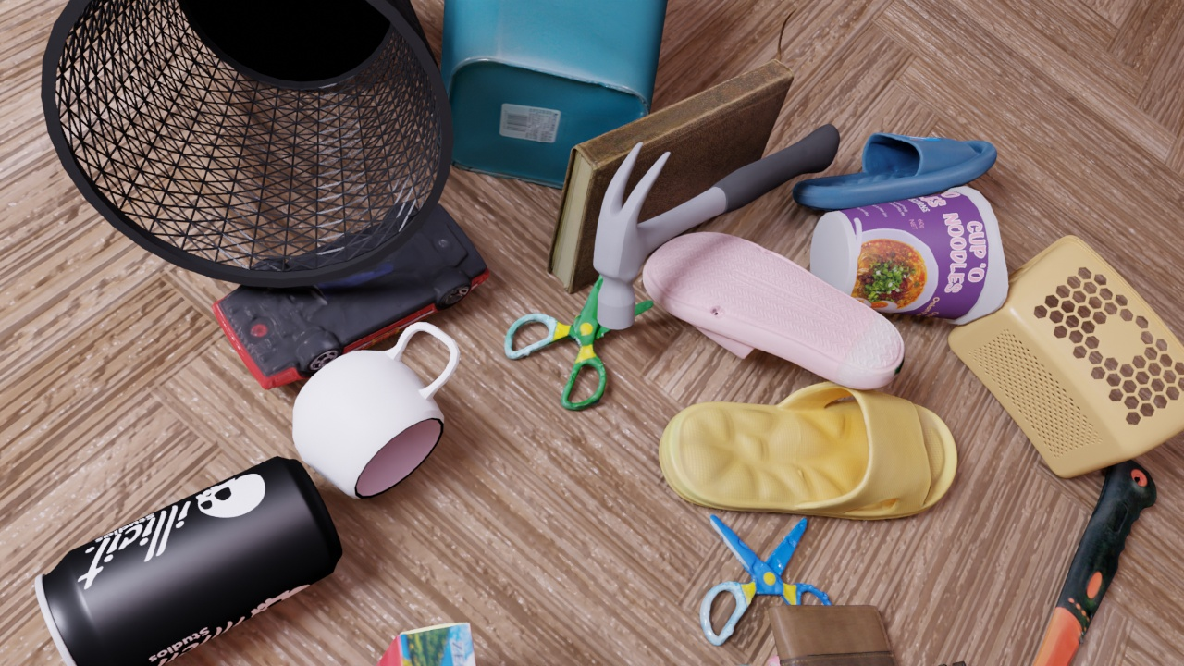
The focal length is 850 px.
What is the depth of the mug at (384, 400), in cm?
55.2
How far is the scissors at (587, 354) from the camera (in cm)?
66.4
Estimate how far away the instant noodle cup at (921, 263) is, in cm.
73.6
